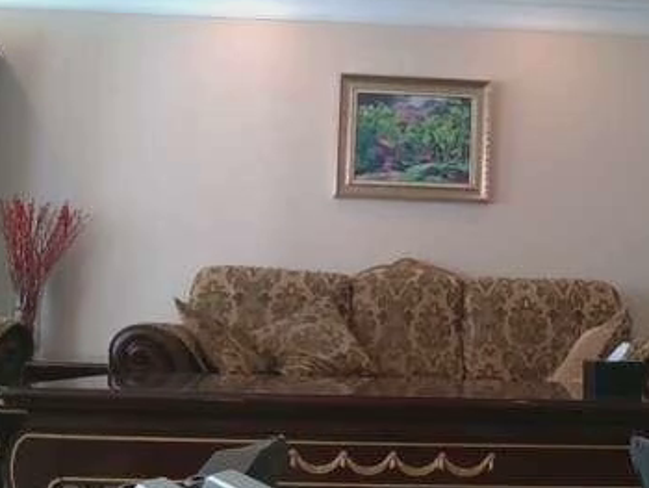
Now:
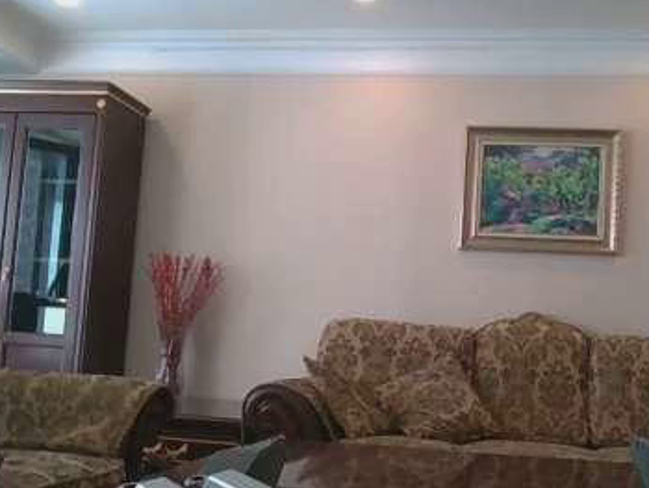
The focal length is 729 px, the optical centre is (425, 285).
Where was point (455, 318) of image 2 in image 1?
[330, 264]
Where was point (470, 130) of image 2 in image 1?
[343, 78]
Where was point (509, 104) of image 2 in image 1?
[382, 53]
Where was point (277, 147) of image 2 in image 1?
[140, 90]
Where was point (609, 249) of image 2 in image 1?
[480, 196]
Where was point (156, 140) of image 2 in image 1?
[2, 78]
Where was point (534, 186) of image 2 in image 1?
[408, 135]
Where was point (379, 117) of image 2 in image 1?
[249, 62]
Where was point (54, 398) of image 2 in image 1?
out of view
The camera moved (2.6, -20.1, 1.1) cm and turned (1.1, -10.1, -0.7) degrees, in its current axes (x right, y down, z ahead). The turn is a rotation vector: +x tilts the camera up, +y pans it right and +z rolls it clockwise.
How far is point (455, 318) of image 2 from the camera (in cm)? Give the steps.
Same point in image 1: (330, 264)
Lens distortion: small
Corrected for the turn = (330, 264) rotated by (-1.1, 10.1, 0.7) degrees = (459, 278)
Disparity in y = 278 - 318 = -40 px
Pixels from centre = 278 - 285 = -7 px
Depth = (focal length * move down - pixels from centre * move ahead) / disparity = (729 * (-20.1) - (-7) * 1.1) / (-40) = (-14652.9 - (-7.7)) / (-40) = -14645.2 / (-40) = 366.1 cm
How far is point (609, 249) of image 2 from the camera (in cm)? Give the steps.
Same point in image 1: (480, 196)
Lens distortion: small
Corrected for the turn = (480, 196) rotated by (-1.1, 10.1, 0.7) degrees = (613, 209)
Disparity in y = 209 - 249 = -40 px
Pixels from centre = 209 - 285 = -76 px
Depth = (focal length * move down - pixels from centre * move ahead) / disparity = (729 * (-20.1) - (-76) * 1.1) / (-40) = (-14652.9 - (-83.6)) / (-40) = -14569.3 / (-40) = 364.2 cm
